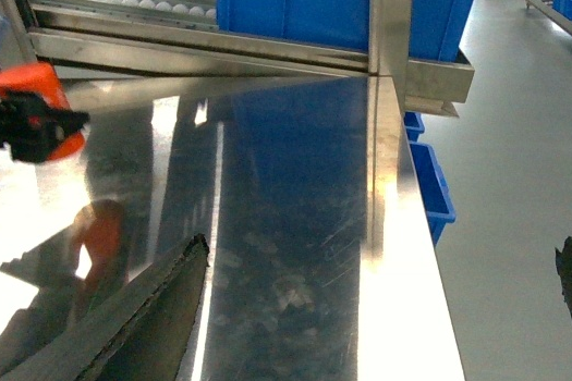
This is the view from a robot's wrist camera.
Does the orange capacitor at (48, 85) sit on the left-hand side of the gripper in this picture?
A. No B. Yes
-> B
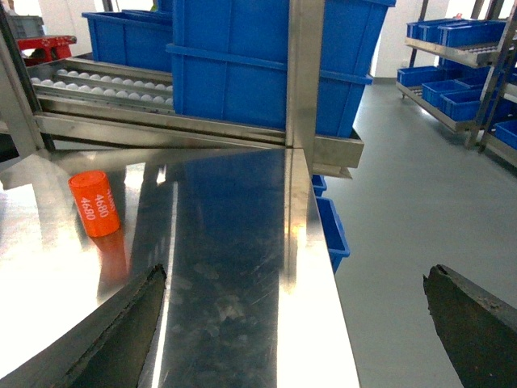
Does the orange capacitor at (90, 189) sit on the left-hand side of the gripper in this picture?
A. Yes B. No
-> A
